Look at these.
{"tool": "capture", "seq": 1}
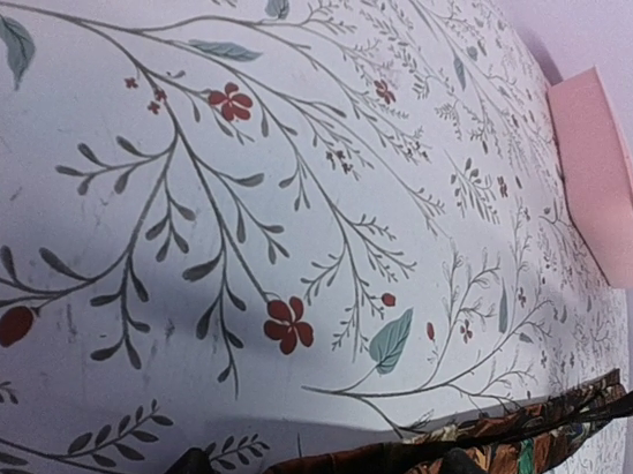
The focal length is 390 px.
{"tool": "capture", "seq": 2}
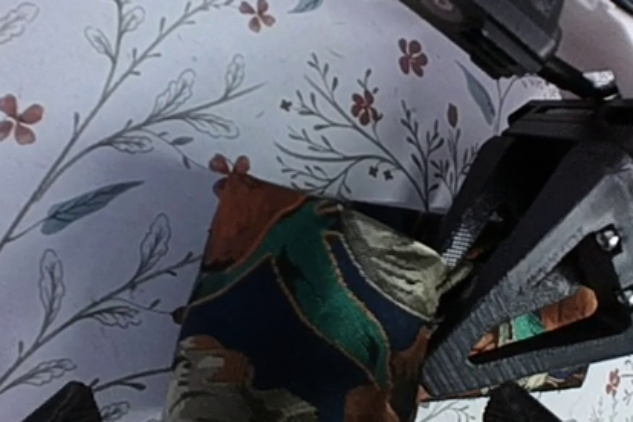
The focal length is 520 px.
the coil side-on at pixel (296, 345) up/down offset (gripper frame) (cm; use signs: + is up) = +1.1
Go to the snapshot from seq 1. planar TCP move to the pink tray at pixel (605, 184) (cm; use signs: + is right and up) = [+30.4, +2.3]
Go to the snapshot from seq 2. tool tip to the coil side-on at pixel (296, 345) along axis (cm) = 0.9
